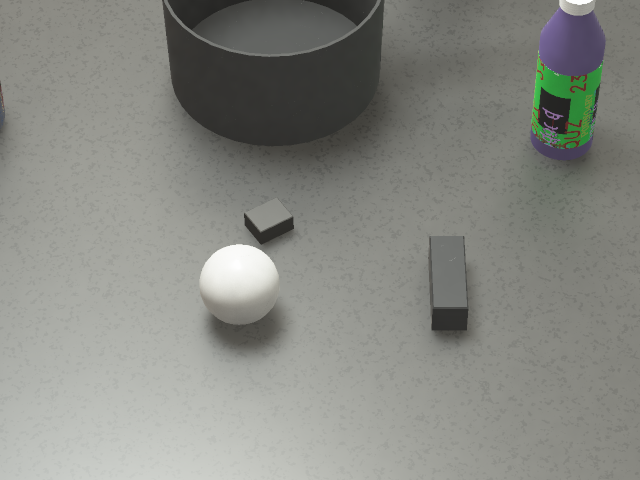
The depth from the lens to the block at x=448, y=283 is 1.80 m.
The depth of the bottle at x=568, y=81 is 1.86 m.
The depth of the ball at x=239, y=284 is 1.77 m.
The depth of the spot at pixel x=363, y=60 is 1.92 m.
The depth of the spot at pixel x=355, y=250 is 1.87 m.
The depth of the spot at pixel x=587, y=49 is 1.84 m.
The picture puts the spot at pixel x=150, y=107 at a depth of 1.98 m.
